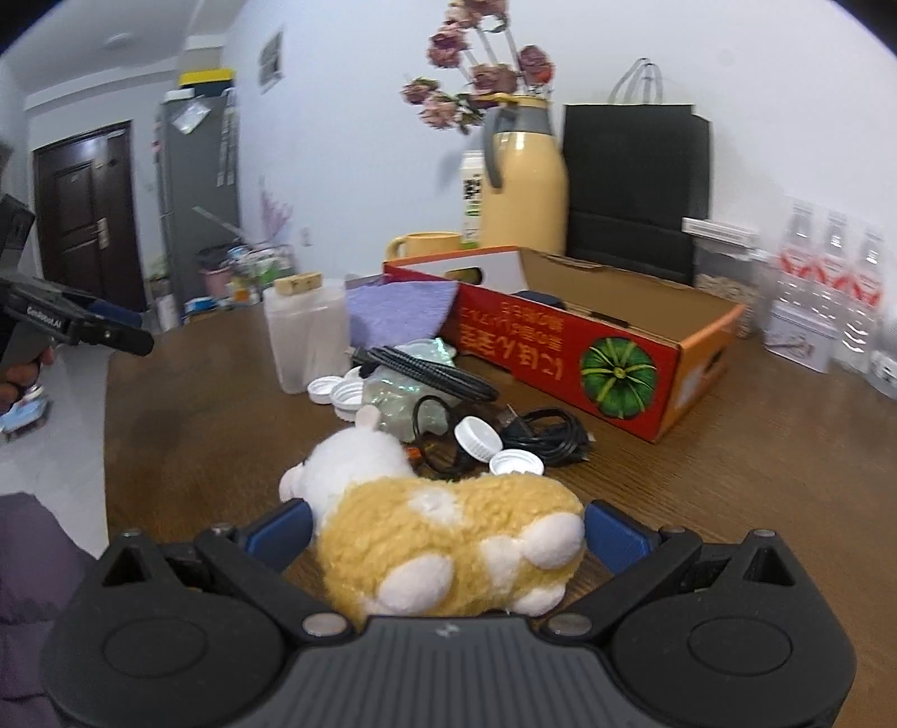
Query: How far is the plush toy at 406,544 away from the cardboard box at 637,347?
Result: Around 20.6 cm.
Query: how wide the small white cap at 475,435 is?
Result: Around 2.7 cm.
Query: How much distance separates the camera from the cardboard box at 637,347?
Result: Around 24.3 cm.
